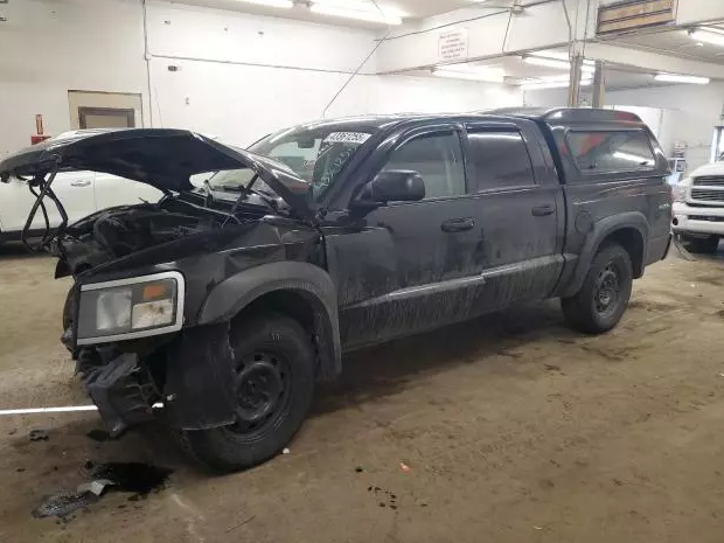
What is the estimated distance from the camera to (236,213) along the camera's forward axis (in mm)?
3204

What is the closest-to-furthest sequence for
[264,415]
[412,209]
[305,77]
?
[264,415] < [412,209] < [305,77]

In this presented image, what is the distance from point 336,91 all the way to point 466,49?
142 inches

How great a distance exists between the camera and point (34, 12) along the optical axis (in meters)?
10.1

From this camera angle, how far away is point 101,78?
1080 centimetres

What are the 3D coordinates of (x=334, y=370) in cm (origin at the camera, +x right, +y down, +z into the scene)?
(-15, 53, 314)

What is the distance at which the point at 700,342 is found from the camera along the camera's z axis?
4.91 m

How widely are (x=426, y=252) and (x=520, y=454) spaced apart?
4.14 ft

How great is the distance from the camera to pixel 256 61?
40.9ft

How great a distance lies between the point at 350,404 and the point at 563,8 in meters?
8.55

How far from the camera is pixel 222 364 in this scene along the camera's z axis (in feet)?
8.65

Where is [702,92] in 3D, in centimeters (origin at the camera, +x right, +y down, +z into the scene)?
(1036, -544, 1789)

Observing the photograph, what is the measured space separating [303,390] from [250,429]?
33 cm

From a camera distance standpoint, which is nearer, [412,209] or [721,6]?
[412,209]

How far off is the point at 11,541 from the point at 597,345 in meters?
4.18

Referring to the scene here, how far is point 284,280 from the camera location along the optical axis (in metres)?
2.84

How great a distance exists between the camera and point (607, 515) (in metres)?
2.59

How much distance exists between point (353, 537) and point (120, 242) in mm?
2000

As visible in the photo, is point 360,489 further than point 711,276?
No

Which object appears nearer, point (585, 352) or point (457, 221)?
point (457, 221)

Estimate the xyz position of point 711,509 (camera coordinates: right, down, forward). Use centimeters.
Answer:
(157, 107, 263)

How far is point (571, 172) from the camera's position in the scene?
4.49 m

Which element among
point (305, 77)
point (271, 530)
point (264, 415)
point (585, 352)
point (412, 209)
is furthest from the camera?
point (305, 77)
